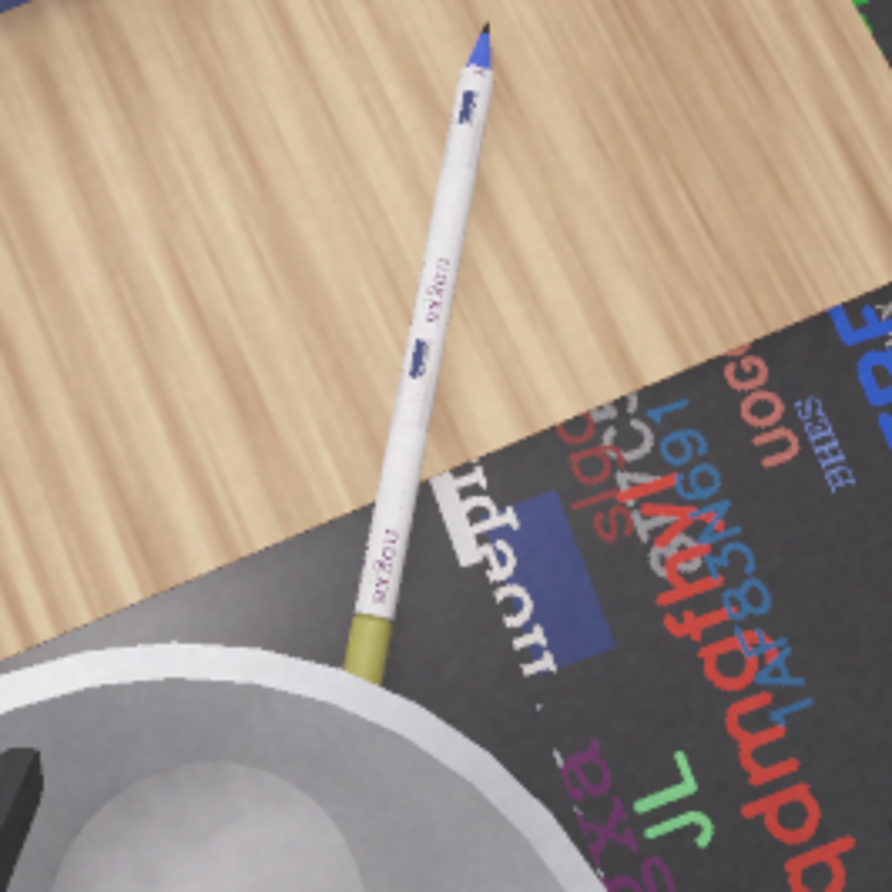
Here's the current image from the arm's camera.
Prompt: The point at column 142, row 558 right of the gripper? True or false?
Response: false

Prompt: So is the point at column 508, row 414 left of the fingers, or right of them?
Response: I'd say right.

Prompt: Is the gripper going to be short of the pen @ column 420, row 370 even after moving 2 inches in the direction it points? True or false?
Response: true

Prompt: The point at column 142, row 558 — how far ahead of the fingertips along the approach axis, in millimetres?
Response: Estimated 94 millimetres.

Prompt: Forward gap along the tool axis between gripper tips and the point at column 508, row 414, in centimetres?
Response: 12.0 centimetres or so.

